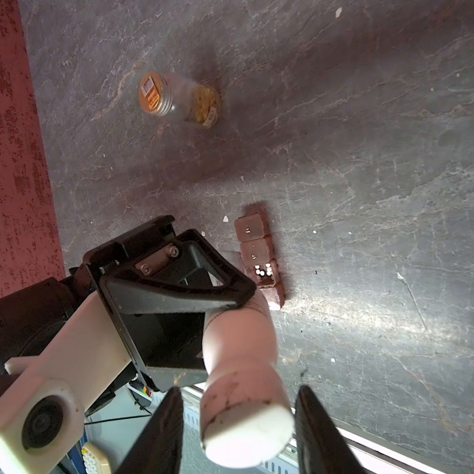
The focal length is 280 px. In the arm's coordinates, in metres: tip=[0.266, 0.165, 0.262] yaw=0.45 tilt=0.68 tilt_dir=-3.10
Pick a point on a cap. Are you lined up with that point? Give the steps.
Cap: at (246, 439)
Going straight down, the gripper lands at: (231, 405)
Offset right in the picture ~ 0.006 m
Offset up in the picture ~ -0.010 m
Picture right, in the arm's axes = (cos(yaw), sin(yaw)) = (cos(0.45), sin(0.45)) = (0.900, 0.435)
Picture up, in the arm's axes = (-sin(yaw), cos(yaw)) = (-0.435, 0.900)
Move = offset right * picture right + offset up * picture up = 0.006 * (0.900, 0.435) + (-0.010) * (-0.435, 0.900) = (0.010, -0.006) m
Target = tip + move = (0.266, 0.165) + (0.010, -0.006) = (0.276, 0.159) m
Distance to move = sqrt(0.010**2 + (-0.006)**2) = 0.012 m
Lined up (within 0.02 m)? 0.012 < 0.02, so yes
